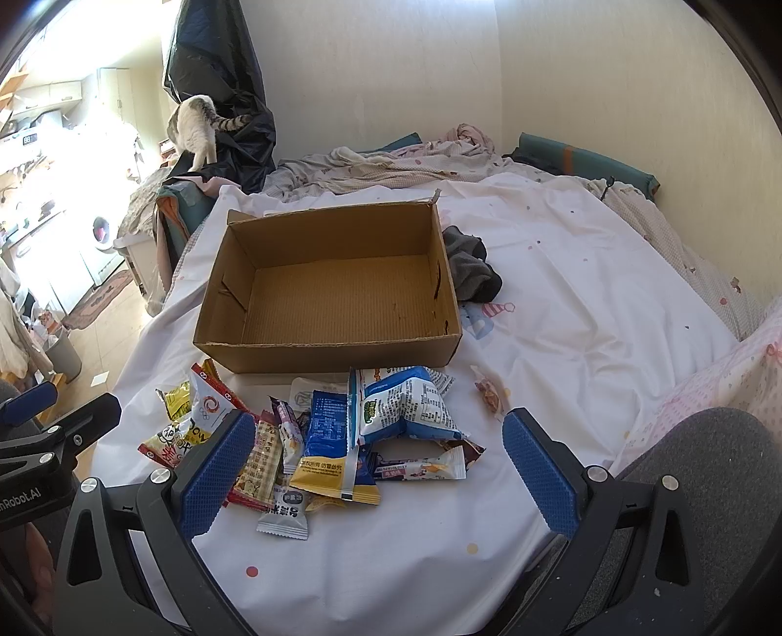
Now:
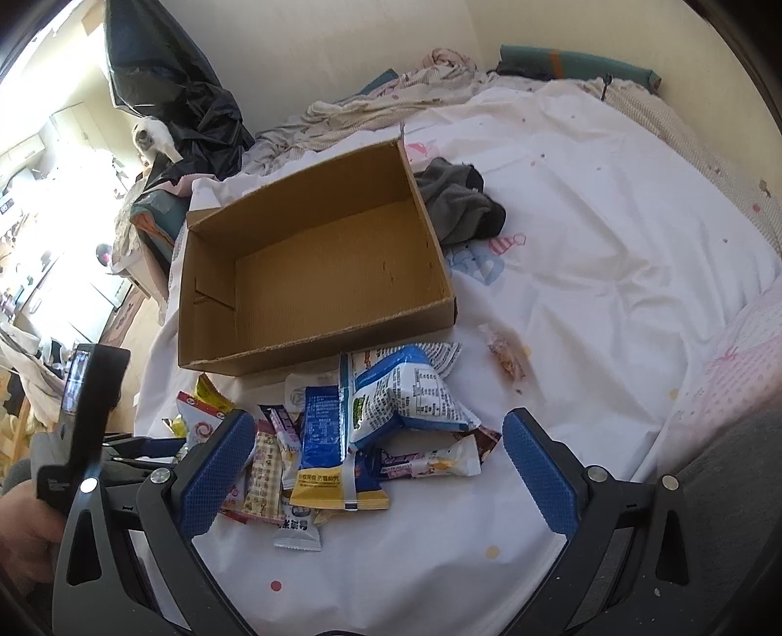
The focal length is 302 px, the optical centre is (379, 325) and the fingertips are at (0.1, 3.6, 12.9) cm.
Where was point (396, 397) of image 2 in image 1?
[407, 402]
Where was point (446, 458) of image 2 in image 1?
[437, 463]
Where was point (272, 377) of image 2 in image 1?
[276, 379]
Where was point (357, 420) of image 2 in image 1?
[369, 417]
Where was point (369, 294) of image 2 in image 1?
[377, 326]
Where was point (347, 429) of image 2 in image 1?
[355, 425]
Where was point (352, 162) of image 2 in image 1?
[388, 211]
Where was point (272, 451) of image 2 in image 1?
[272, 440]
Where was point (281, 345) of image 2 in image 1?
[306, 345]
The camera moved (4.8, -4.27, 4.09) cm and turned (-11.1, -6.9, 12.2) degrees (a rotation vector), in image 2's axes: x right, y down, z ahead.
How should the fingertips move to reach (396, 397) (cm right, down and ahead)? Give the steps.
Same point in image 1: (407, 402)
Lens distortion: small
Without the rotation = (407, 402) rotated by (11.1, 6.9, -12.2) degrees = (452, 332)
Shift in y = 332 - 397 = -65 px
Pixels from centre = 332 - 325 = 7 px
Depth = (focal length * move down - pixels from centre * move ahead) / shift = (302 * (-4.27) - 7 * 4.09) / (-65) = (-1289.54 - 28.63) / (-65) = -1318.17 / (-65) = 20.3 cm
Right of the camera = (x - centre x) * depth / focal length = (396 - 379) * 20.3 / 302 = 1.1 cm
Down from the camera = (y - centre y) * depth / focal length = (397 - 325) * 20.3 / 302 = 4.8 cm
Offset = (right, down, depth) - fingertips = (1.1, 4.8, 20.3) - (0.1, 3.6, 12.9) = (1.0, 1.2, 7.4) cm
Between the fingers? no
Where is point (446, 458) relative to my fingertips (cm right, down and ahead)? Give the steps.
Same point in image 1: (437, 463)
Lens distortion: small
Without the rotation = (437, 463) rotated by (11.1, 6.9, -12.2) degrees = (492, 383)
Shift in y = 383 - 458 = -75 px
Pixels from centre = 383 - 325 = 58 px
Depth = (focal length * move down - pixels from centre * move ahead) / shift = (302 * (-4.27) - 58 * 4.09) / (-75) = (-1289.54 - 237.22) / (-75) = -1526.76 / (-75) = 20.4 cm
Right of the camera ≈ 5.0 cm
Down from the camera ≈ 9.8 cm
Offset = (right, down, depth) - fingertips = (5.0, 9.8, 20.4) - (0.1, 3.6, 12.9) = (4.9, 6.2, 7.5) cm
Between the fingers? no
